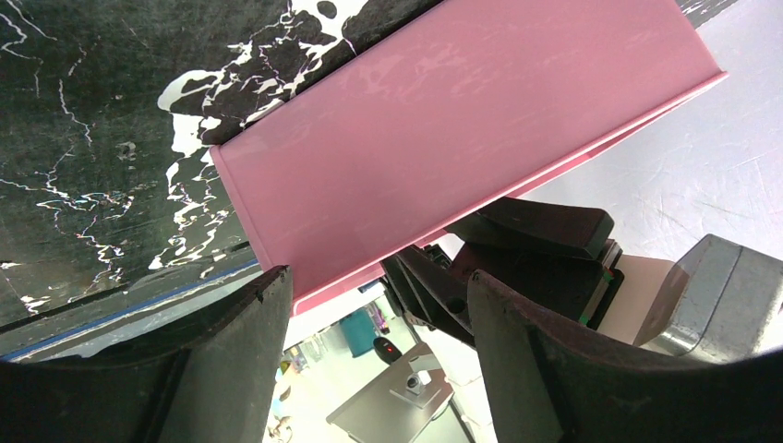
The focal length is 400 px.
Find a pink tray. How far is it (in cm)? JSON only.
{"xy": [510, 85], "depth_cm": 14.2}
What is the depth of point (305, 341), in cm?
268.5
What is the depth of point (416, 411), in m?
0.977
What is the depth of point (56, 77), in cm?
9.5
